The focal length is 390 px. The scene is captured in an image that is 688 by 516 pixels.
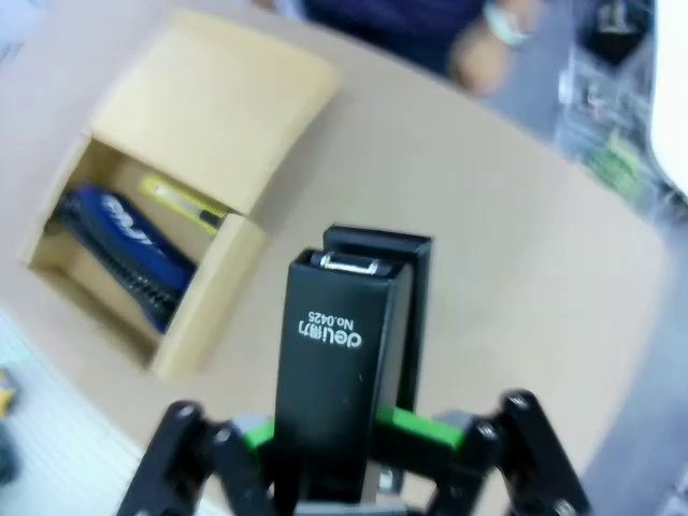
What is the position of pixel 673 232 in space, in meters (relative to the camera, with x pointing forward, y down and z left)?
(1.246, -0.141, -1.414)

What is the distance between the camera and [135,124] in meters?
0.368

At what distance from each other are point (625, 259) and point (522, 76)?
119.0cm

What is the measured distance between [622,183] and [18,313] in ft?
5.767

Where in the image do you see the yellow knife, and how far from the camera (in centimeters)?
(185, 206), 44.1 centimeters

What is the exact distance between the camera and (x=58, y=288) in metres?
0.367

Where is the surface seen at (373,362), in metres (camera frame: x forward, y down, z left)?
(0.108, 0.028, -0.008)

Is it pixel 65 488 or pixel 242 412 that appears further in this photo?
pixel 65 488

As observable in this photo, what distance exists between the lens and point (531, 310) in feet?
1.367

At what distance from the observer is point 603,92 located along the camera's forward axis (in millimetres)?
1213

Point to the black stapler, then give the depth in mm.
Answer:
(334, 332), 111 mm

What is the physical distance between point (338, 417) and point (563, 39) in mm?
1863

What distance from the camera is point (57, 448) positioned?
1.760ft

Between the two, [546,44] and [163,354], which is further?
[546,44]

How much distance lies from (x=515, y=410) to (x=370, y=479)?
54 mm

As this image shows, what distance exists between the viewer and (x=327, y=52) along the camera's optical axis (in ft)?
1.506

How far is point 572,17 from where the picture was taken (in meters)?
1.322

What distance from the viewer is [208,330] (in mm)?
391

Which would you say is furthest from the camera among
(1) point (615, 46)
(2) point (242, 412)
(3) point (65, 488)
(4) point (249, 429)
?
(1) point (615, 46)
